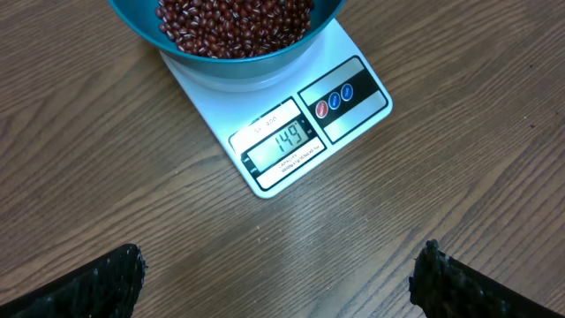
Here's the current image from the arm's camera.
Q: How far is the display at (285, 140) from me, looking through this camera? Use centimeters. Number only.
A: 24.8
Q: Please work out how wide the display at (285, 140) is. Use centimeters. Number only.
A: 2.0
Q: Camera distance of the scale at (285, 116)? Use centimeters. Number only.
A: 24.9
